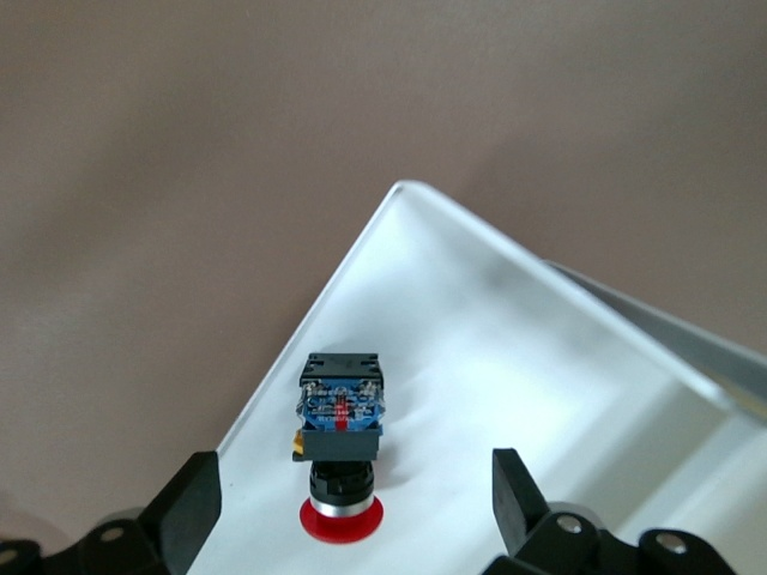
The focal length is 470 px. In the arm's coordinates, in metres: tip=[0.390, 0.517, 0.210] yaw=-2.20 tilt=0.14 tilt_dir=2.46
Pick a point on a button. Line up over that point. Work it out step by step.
Button: at (342, 437)
Spot straight below the gripper: (359, 417)
Error right in the picture ~ -0.008 m
Error up in the picture ~ -0.009 m
Picture right, in the arm's axes = (cos(yaw), sin(yaw)) = (cos(-2.20), sin(-2.20)) = (-0.589, -0.808)
Picture up, in the arm's axes = (-sin(yaw), cos(yaw)) = (0.808, -0.589)
Move = error right * picture right + error up * picture up = -0.008 * (-0.589, -0.808) + (-0.009) * (0.808, -0.589) = (-0.003, 0.012) m
New position = tip + move = (0.390, 0.517) + (-0.003, 0.012) = (0.387, 0.529) m
Distance to move = sqrt((-0.003)**2 + 0.012**2) = 0.012 m
Lined up already (within 0.02 m)? 0.012 < 0.02, so yes
